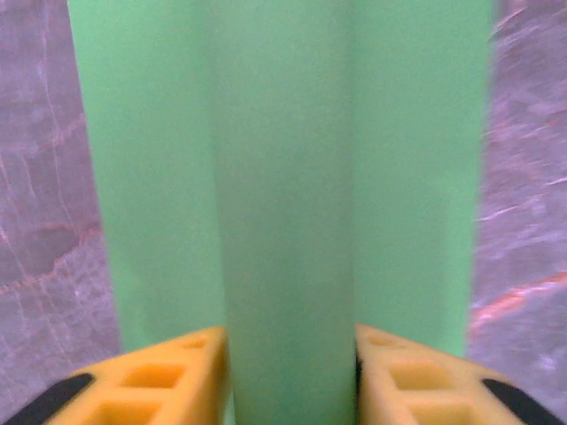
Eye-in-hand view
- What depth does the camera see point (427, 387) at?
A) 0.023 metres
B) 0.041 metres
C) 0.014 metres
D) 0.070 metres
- D)
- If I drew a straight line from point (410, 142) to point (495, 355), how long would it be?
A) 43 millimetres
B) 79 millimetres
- B)
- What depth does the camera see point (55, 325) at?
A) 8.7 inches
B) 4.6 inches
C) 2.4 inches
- B)
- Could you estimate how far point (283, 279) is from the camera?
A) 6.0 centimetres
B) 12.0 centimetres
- A)
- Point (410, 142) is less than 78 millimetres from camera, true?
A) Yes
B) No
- B)
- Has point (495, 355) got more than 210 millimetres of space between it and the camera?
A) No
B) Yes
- A)
